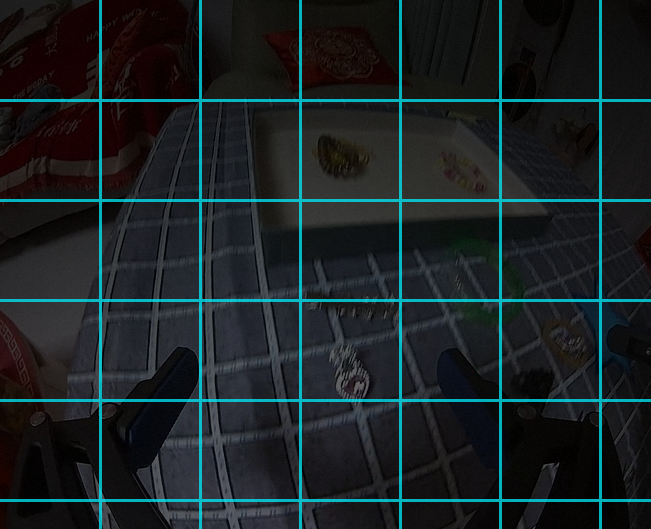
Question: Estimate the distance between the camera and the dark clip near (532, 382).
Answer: 0.140 m

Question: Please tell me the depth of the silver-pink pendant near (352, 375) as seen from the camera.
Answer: 0.154 m

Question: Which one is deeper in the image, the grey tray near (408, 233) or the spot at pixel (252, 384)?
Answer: the grey tray near (408, 233)

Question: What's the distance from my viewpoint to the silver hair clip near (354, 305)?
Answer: 0.180 m

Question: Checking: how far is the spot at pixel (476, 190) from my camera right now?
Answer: 0.284 m

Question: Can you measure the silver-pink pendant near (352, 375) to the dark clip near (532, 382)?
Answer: 0.121 m

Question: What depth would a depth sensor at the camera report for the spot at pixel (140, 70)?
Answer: 0.523 m

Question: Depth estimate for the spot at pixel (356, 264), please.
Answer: 0.205 m

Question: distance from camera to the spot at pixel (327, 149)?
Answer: 0.269 m

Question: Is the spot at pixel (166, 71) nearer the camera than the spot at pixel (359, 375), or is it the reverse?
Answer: the spot at pixel (359, 375)

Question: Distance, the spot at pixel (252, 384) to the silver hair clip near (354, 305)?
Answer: 0.079 m

